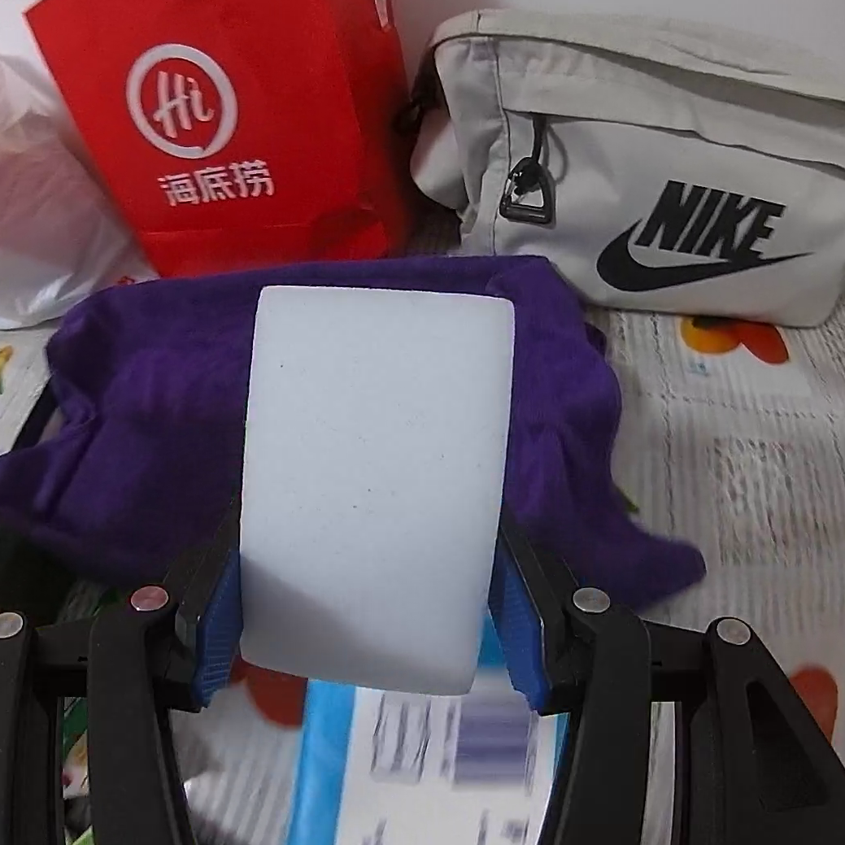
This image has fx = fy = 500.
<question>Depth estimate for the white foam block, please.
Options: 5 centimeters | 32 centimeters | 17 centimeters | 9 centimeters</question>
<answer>9 centimeters</answer>
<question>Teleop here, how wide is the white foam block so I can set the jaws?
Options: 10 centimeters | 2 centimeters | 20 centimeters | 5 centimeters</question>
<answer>5 centimeters</answer>
